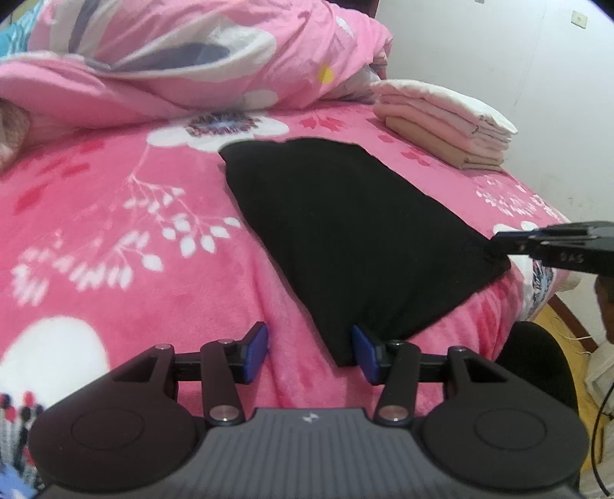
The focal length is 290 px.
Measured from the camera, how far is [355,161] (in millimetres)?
343

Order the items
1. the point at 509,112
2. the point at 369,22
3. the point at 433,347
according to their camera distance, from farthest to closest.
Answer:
1. the point at 509,112
2. the point at 369,22
3. the point at 433,347

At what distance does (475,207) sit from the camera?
36.8 centimetres

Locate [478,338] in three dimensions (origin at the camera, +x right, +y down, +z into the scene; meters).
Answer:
(0.134, 0.060, 0.192)

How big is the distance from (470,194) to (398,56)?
70.26 inches

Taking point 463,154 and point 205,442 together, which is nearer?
point 205,442

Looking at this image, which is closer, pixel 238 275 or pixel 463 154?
pixel 238 275

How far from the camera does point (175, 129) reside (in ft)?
1.341

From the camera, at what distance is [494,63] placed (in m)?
0.999

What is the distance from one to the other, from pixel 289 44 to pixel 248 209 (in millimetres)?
446

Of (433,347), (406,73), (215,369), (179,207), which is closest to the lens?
(215,369)

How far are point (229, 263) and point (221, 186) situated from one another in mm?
120

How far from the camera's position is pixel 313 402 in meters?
0.136

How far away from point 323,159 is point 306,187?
0.079 metres

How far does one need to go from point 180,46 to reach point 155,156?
0.686ft

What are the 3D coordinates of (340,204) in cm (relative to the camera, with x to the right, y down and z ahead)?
(2.9, -5.3, 25.4)

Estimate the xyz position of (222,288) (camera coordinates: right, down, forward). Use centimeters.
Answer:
(-5.6, 1.7, 18.2)

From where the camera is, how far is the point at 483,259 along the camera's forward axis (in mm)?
243

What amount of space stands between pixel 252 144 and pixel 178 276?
0.202 m

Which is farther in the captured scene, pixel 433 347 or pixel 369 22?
pixel 369 22

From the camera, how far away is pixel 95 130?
373 mm

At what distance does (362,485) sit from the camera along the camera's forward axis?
0.038 metres

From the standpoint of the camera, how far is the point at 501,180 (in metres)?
0.534
